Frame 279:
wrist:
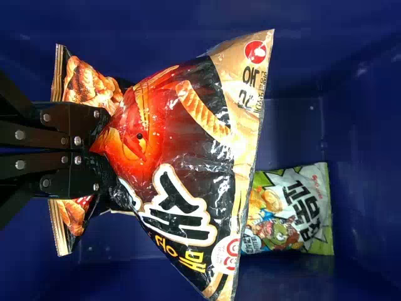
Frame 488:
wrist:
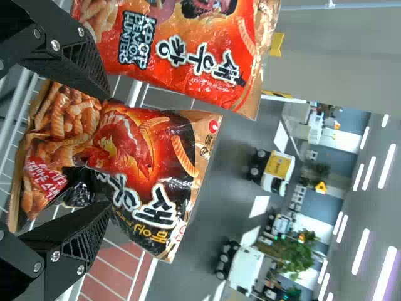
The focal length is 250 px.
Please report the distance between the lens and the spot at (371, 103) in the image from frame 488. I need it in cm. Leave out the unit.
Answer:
160.6
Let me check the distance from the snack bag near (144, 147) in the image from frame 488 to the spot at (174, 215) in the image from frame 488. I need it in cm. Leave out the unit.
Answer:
7.7
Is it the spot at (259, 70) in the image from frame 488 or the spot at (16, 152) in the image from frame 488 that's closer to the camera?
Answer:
spot at (16, 152) in the image from frame 488
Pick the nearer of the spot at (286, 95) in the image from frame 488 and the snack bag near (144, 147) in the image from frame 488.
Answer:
snack bag near (144, 147) in the image from frame 488
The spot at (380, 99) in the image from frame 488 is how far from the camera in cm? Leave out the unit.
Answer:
153.4
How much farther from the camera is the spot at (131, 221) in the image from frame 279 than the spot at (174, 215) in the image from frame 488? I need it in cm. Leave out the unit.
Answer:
5.5
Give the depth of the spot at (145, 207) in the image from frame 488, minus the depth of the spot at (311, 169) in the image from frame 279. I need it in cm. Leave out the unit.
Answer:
-6.7
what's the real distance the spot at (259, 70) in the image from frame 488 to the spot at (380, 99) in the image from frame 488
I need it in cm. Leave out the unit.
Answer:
165.3
